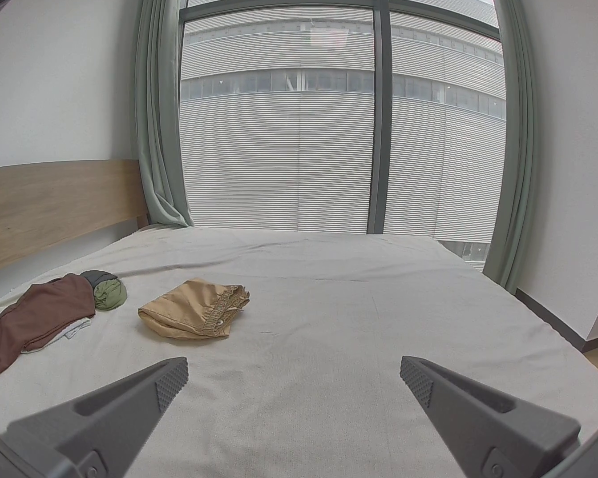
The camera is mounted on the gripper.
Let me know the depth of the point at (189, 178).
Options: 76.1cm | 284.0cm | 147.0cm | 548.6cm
147.0cm

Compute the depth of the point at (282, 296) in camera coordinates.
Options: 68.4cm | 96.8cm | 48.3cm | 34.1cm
68.4cm

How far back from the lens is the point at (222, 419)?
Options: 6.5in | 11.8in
11.8in

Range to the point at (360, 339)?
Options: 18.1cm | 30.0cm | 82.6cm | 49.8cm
49.8cm

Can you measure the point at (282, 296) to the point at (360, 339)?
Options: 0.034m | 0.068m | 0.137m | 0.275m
0.275m

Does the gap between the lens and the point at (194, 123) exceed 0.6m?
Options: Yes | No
Yes

